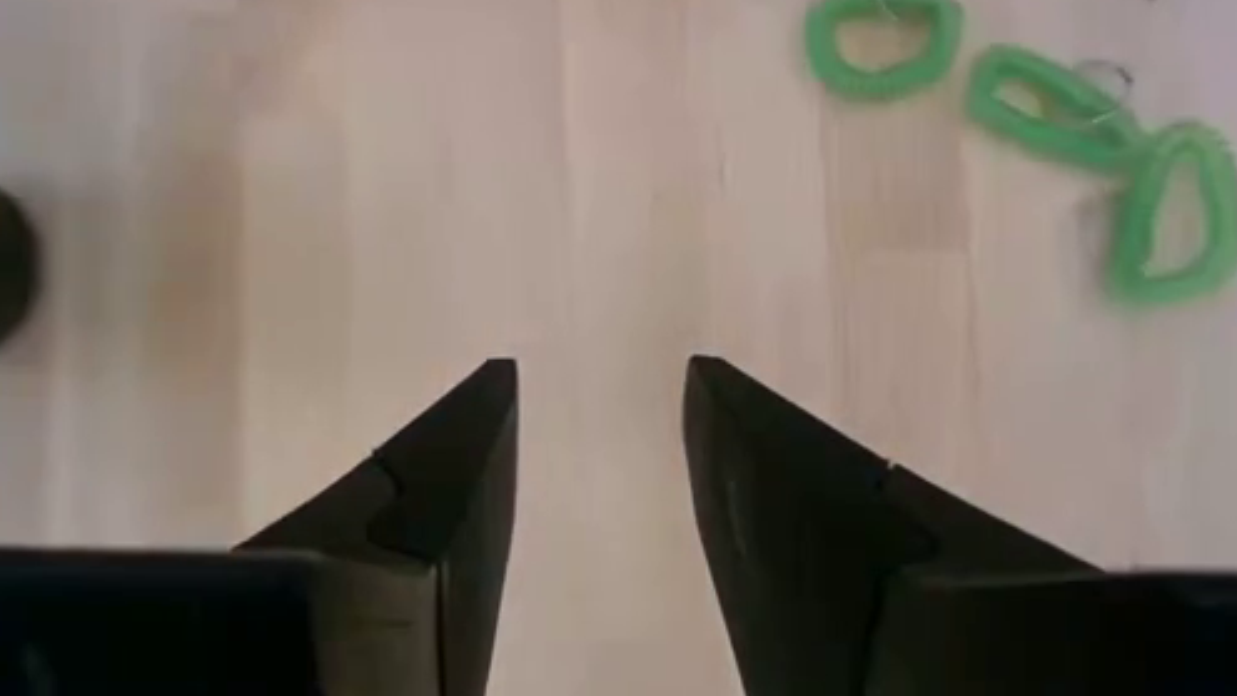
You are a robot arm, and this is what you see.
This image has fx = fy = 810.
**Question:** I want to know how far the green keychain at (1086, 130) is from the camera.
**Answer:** The z-distance from the camera to the green keychain at (1086, 130) is 272 mm.

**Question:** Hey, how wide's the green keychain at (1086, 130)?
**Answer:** The real width of the green keychain at (1086, 130) is roughly 32 mm.

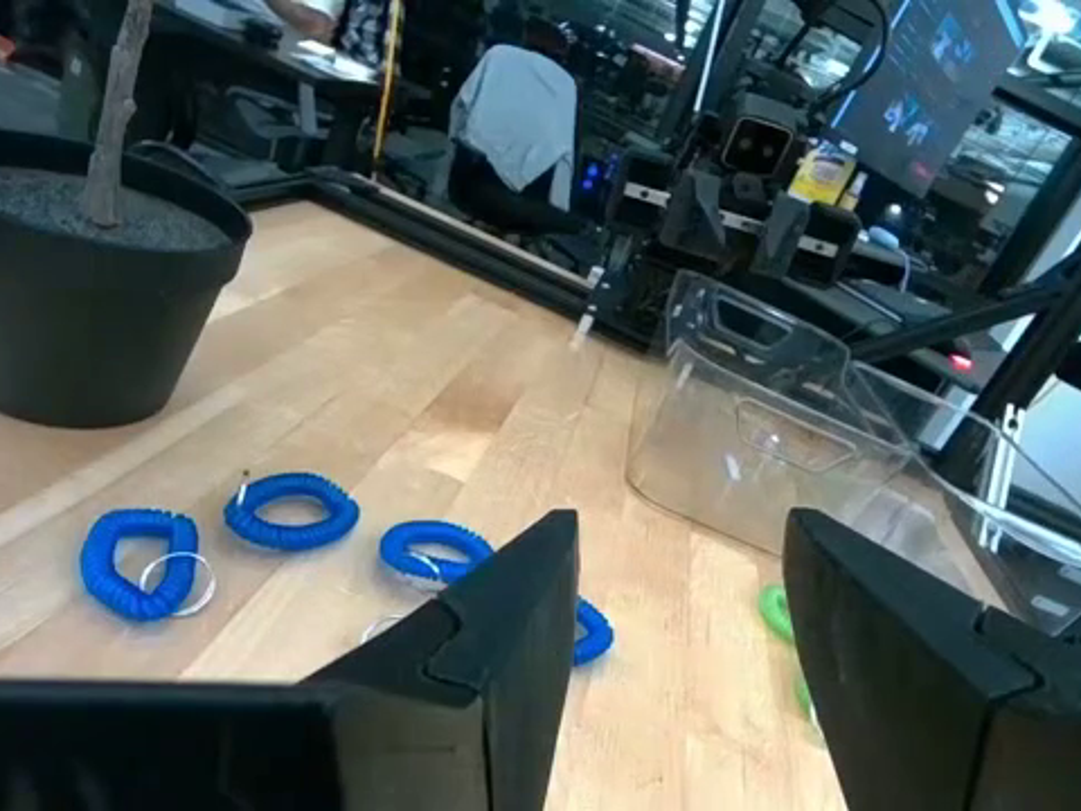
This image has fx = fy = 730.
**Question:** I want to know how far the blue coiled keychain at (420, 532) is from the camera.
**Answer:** The z-distance from the camera to the blue coiled keychain at (420, 532) is 343 mm.

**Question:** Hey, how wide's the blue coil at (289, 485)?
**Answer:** The real width of the blue coil at (289, 485) is roughly 57 mm.

